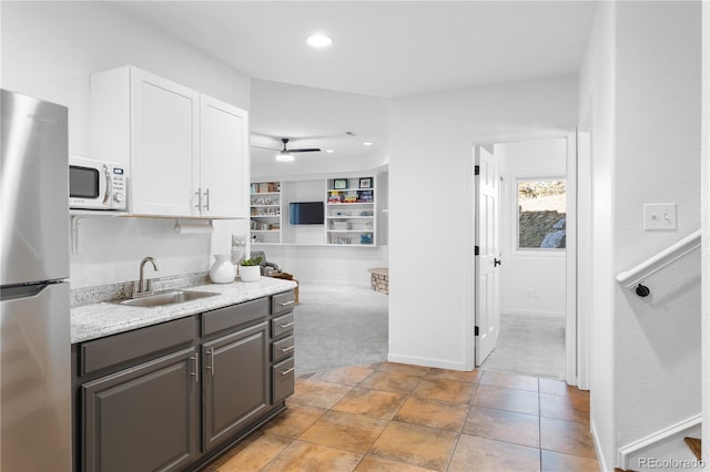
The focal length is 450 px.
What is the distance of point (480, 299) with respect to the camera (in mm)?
4090

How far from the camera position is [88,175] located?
80.9 inches

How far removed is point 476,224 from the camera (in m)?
4.04

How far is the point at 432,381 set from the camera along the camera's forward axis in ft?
12.1

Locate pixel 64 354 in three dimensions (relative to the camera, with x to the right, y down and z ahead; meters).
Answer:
(-1.00, 0.41, 1.56)

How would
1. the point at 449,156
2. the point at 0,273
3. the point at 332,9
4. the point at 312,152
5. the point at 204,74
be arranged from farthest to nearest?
the point at 312,152
the point at 449,156
the point at 204,74
the point at 332,9
the point at 0,273

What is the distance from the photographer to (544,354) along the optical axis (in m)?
4.47

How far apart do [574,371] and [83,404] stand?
11.0 ft

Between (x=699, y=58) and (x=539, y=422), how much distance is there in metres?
2.21

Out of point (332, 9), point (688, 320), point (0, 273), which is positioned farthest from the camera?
point (332, 9)

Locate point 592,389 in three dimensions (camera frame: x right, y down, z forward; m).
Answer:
(1.42, 0.92, 2.72)

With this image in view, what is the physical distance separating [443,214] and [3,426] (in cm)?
328

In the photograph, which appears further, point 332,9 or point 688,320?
point 332,9

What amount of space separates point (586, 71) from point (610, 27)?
1.08m

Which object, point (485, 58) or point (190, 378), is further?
point (485, 58)

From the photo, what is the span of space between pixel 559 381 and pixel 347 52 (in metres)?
3.03

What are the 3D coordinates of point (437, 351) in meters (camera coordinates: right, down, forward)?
(0.73, 1.03, 4.04)

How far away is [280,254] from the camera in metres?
9.99

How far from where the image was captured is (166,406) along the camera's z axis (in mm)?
2072

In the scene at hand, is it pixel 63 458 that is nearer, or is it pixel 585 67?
pixel 63 458

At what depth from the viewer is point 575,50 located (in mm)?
3129

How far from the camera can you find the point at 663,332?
76.7 inches

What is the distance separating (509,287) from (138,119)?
5555 millimetres
